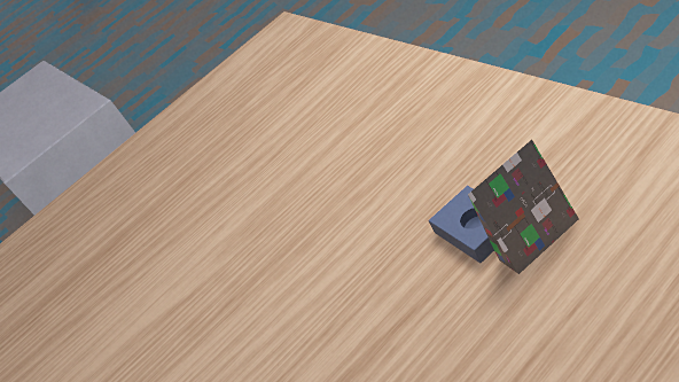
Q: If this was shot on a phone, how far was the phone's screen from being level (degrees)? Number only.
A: 53
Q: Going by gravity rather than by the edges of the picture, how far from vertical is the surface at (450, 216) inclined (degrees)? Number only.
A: 90
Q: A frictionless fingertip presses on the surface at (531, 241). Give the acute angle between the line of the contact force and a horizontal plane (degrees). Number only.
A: 17
